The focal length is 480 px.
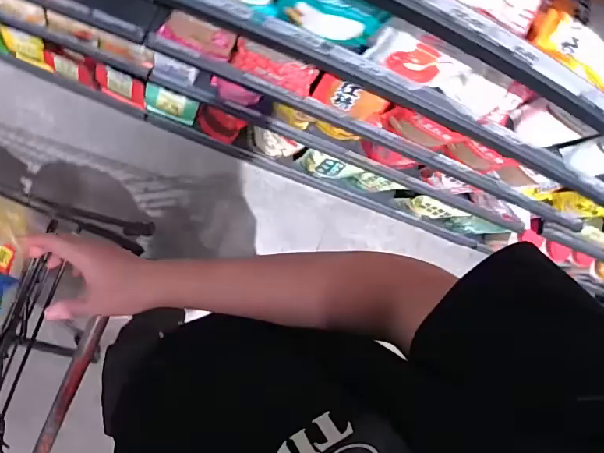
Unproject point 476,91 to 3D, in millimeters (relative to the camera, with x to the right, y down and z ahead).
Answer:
(286, -203, 713)

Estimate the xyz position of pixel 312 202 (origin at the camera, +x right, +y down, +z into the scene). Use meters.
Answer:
(0.033, -0.077, 1.553)

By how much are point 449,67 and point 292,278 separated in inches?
17.88

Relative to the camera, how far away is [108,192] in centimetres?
143.7

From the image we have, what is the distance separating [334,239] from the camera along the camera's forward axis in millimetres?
1590

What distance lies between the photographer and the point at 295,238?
61.59 inches

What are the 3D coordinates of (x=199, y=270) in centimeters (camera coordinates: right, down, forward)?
(-9.9, 4.5, 46.8)

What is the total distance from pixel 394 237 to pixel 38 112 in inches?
50.14

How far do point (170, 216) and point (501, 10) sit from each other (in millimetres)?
1159

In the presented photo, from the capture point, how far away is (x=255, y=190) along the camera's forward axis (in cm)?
155.7

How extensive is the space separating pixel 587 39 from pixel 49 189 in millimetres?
1450

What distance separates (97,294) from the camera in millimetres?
460

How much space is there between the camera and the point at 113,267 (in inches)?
18.30

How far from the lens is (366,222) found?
5.266ft

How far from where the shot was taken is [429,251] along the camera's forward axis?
71.65 inches

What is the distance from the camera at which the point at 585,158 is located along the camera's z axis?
2.620 ft
